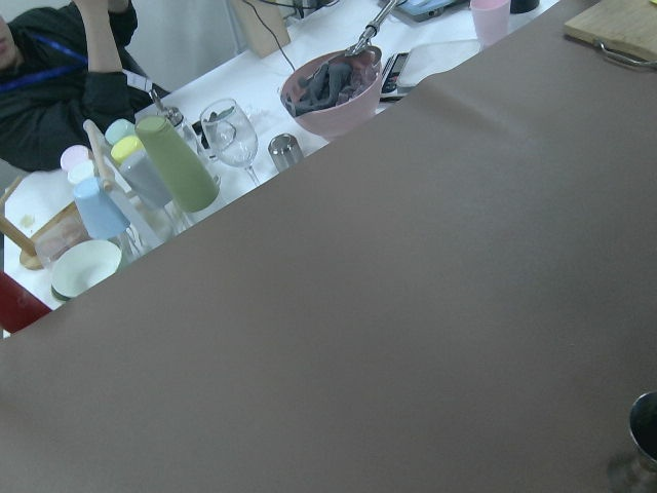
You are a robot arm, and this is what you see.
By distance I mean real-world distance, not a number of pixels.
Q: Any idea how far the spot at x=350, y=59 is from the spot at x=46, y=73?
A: 792 millimetres.
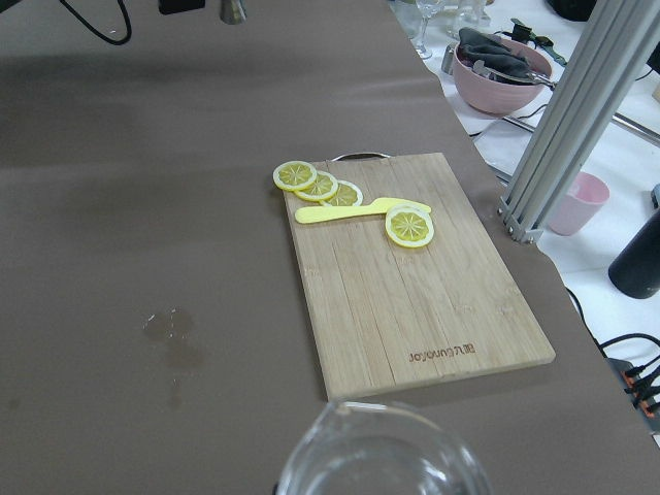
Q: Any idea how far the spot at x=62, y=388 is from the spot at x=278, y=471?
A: 213 millimetres.
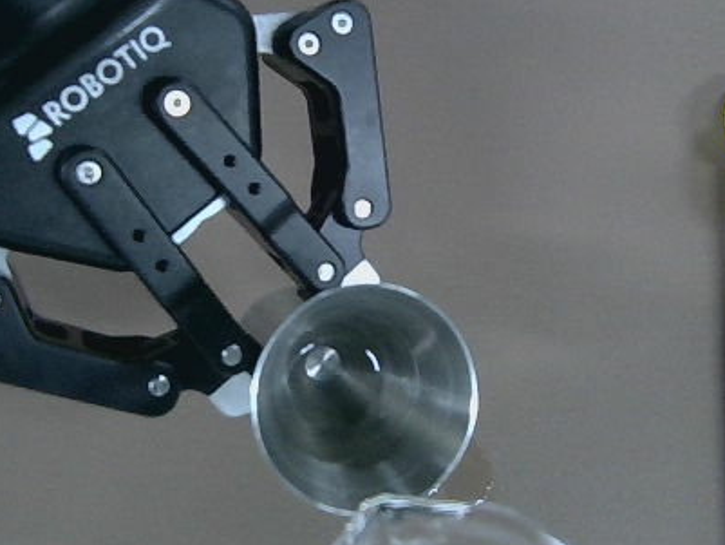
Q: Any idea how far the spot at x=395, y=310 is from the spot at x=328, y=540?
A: 220 millimetres.
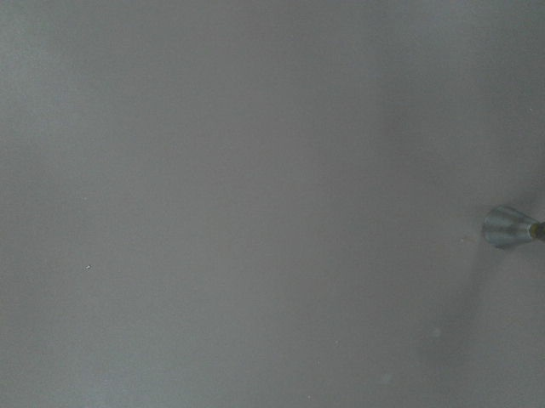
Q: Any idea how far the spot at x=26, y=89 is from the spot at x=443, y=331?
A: 462 millimetres.
